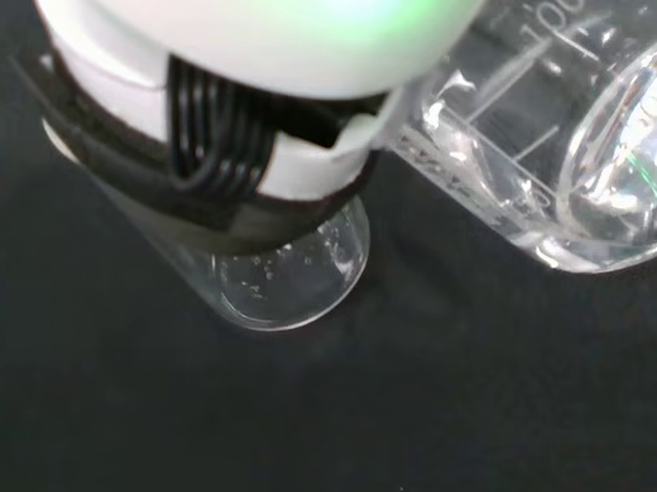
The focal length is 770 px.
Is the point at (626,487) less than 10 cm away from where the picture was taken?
no
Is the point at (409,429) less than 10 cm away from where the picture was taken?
no
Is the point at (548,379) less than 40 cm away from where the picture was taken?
yes
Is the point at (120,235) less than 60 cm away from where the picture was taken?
yes
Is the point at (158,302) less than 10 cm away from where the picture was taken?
no
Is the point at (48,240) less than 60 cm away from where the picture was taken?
yes
